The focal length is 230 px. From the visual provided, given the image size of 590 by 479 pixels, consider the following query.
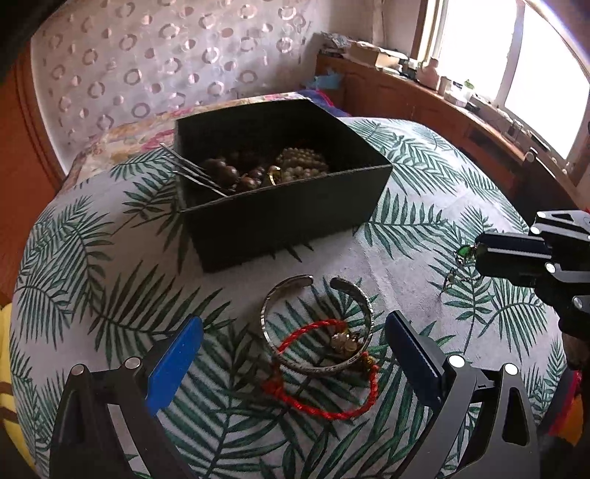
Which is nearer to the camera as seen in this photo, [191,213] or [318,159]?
[191,213]

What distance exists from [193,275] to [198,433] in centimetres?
9.8

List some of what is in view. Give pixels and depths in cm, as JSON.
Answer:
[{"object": "leaf-printed bedspread", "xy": [424, 192], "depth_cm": 20.7}]

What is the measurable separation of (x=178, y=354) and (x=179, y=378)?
0.43 inches

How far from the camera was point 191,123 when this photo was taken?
0.157m

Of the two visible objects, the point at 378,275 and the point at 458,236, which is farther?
the point at 458,236

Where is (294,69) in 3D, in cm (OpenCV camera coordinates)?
(-0.7, -160.5, 153.9)

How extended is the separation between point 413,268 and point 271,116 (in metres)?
0.179

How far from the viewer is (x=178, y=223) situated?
0.521ft

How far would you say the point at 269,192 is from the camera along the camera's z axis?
0.343 ft

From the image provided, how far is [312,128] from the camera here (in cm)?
19.3

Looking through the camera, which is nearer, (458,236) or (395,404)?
(395,404)

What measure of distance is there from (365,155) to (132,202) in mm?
205

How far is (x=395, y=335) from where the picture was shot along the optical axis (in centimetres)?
9.4

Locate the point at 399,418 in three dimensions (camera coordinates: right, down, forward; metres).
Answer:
(0.060, 0.096, 0.093)

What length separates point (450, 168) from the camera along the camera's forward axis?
25.1 centimetres

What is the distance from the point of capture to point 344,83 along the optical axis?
142.6 centimetres

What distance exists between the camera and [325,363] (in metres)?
0.112
